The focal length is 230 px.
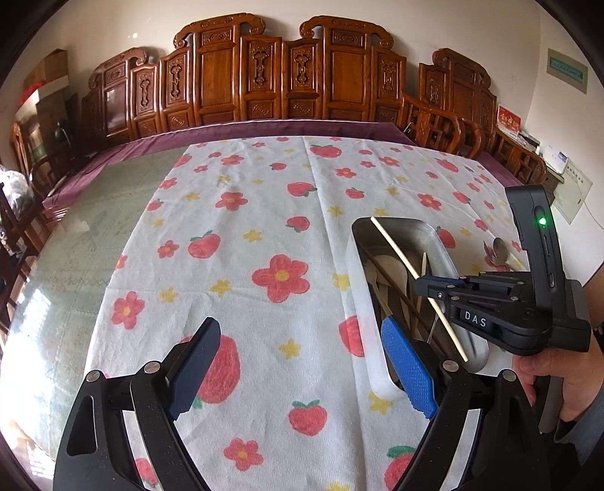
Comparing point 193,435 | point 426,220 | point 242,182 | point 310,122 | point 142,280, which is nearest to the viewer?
point 193,435

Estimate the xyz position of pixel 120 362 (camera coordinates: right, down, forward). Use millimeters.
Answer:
(-214, 124, 190)

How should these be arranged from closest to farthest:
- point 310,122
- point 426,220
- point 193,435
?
point 193,435 → point 426,220 → point 310,122

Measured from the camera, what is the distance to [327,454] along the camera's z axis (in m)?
0.153

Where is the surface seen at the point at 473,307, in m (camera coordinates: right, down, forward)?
(0.118, 0.035, 0.124)

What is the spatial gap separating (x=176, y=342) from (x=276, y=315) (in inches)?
4.70

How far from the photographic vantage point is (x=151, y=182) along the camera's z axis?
0.441m

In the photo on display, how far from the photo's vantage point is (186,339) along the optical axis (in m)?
0.222

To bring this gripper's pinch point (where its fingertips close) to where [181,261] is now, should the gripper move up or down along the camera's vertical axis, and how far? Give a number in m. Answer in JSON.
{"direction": "up", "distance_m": 0.028}

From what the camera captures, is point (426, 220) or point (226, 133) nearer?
point (426, 220)

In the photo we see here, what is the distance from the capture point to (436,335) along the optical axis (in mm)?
227

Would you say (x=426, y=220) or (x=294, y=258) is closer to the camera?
(x=294, y=258)

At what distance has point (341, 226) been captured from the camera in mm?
349

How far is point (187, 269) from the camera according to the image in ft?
0.935

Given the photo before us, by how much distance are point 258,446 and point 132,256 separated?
31.6 cm

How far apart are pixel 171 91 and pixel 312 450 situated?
1529 mm

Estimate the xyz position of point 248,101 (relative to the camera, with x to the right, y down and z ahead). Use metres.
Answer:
(-0.283, -0.830, 1.012)

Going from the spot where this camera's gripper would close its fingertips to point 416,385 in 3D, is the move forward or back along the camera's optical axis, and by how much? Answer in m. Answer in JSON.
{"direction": "back", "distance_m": 0.058}

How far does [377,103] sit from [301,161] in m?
0.952

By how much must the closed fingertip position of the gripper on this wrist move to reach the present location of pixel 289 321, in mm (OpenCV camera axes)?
(-13, 35, 115)

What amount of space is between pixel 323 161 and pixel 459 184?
0.367 m

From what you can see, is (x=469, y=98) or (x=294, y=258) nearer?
(x=294, y=258)

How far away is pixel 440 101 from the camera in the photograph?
1.005 meters

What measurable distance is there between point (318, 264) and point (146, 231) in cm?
29.3

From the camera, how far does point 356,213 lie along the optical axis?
372 mm

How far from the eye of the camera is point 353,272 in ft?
0.852

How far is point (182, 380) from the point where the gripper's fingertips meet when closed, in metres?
0.076
